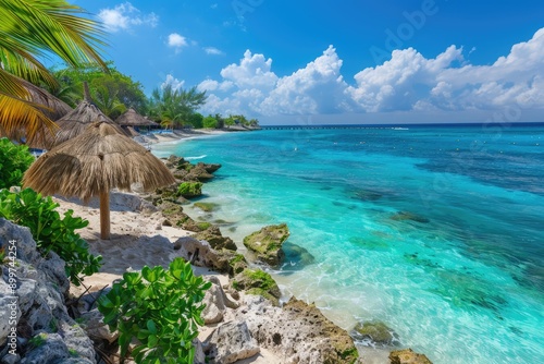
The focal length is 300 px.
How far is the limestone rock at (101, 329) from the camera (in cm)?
255.7
